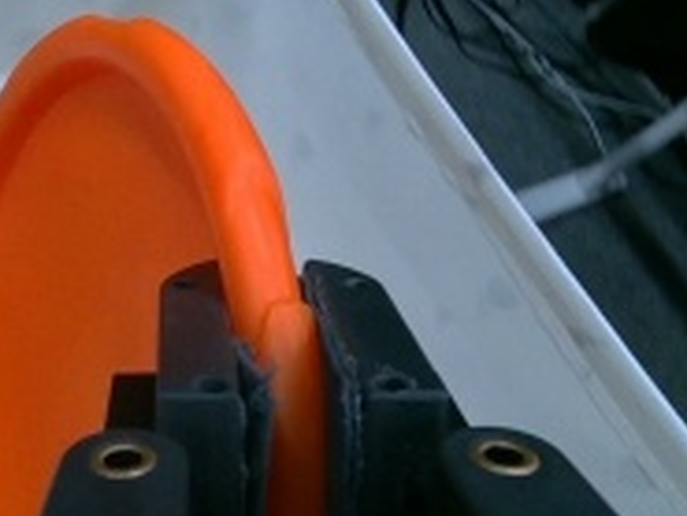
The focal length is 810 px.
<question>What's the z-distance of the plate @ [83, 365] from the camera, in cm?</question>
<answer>19 cm</answer>
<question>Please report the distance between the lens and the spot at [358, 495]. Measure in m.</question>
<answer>0.08 m</answer>
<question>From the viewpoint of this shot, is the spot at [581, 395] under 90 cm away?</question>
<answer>yes</answer>
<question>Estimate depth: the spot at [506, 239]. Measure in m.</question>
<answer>0.41 m</answer>
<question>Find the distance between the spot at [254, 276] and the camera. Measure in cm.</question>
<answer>10 cm</answer>
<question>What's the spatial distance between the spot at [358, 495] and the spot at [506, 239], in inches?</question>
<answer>14 in</answer>
